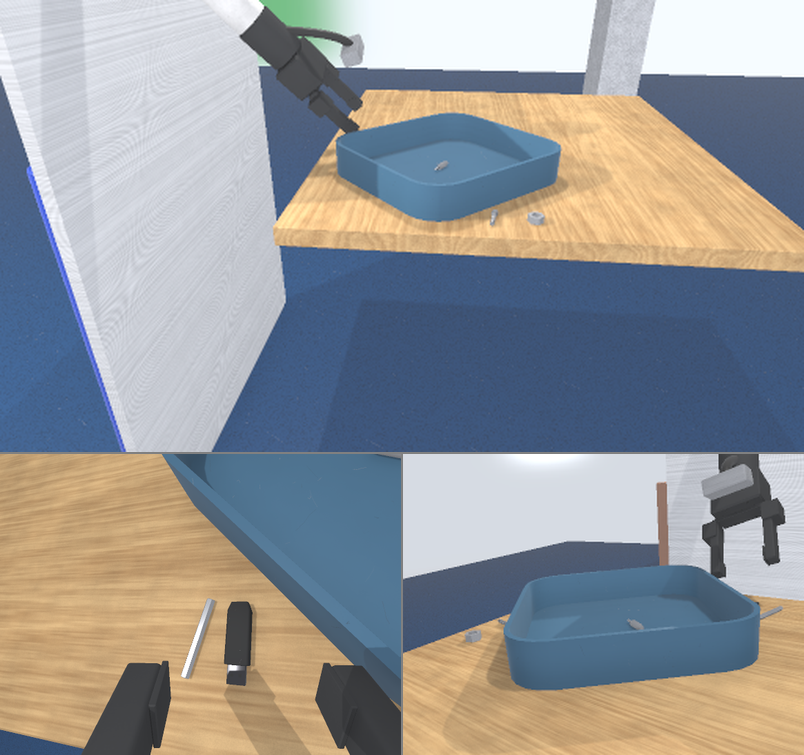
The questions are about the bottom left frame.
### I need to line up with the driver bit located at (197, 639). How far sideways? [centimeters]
left by 2.5 cm

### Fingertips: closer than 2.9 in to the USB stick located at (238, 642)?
yes

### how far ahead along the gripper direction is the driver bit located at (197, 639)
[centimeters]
about 6.4 cm

